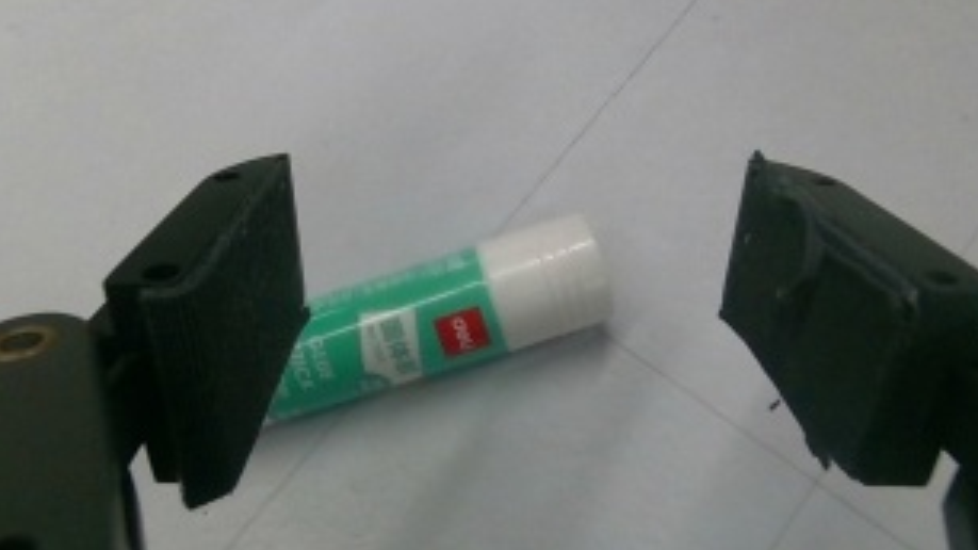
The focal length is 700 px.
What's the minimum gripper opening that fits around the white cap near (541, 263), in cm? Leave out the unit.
2.5

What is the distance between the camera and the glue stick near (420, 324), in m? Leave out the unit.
0.153

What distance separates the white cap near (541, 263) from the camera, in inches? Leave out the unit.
6.1

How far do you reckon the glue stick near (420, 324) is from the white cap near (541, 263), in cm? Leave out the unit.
3.0

